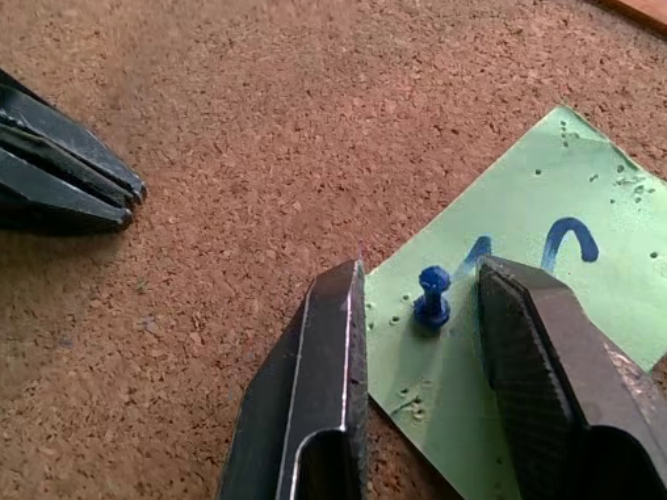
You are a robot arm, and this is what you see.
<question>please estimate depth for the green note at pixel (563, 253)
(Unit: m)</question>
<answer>0.105 meters</answer>
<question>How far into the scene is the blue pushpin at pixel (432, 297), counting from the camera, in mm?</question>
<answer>97 millimeters</answer>
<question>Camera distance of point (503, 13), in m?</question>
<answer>0.143 meters</answer>
